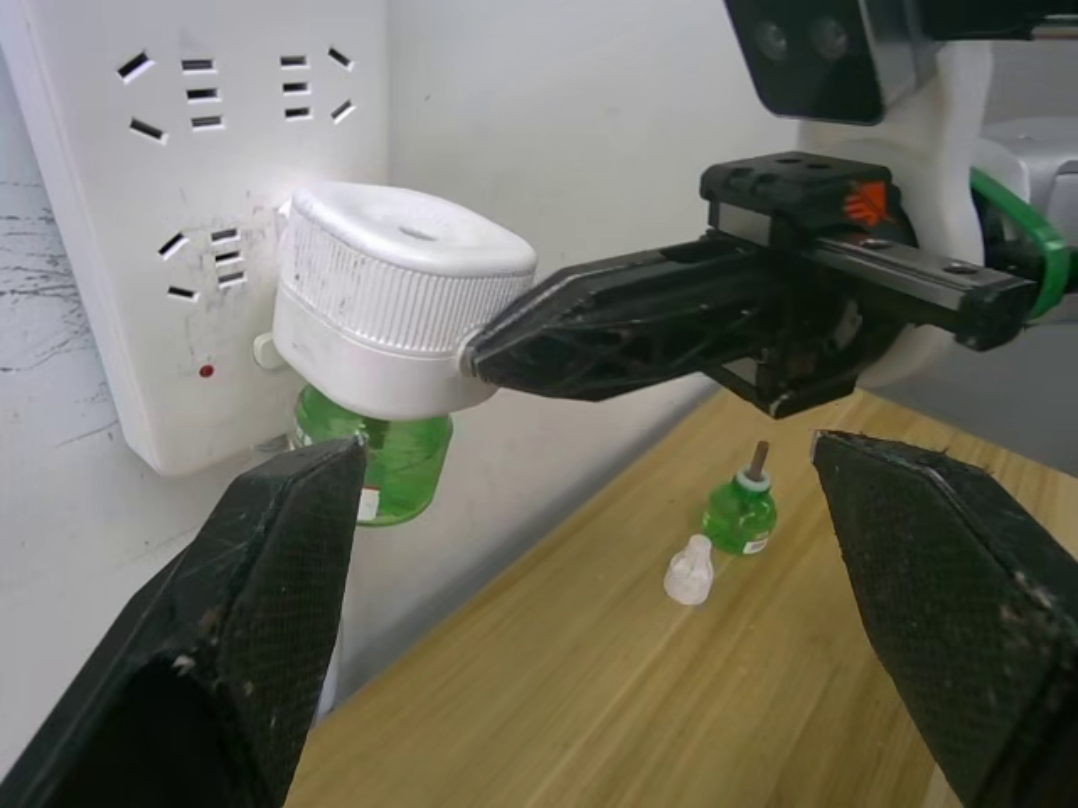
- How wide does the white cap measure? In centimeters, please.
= 2.5
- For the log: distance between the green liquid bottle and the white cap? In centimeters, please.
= 25.4
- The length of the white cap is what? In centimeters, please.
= 3.7
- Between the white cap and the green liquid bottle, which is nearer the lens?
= green liquid bottle
